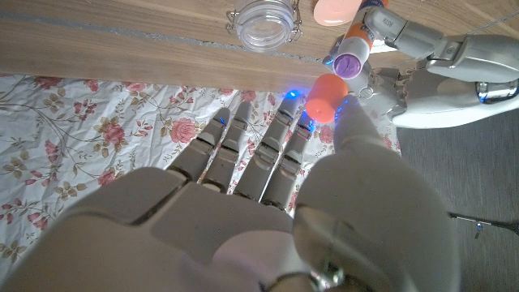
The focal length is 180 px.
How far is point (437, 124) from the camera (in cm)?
19.4
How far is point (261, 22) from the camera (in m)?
0.218
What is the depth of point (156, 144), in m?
0.582
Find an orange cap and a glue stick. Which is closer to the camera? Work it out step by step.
Orange cap: at (323, 97), depth ~ 12.4 cm
Glue stick: at (357, 44), depth ~ 15.5 cm
Comparison: 12.4 < 15.5
Answer: orange cap
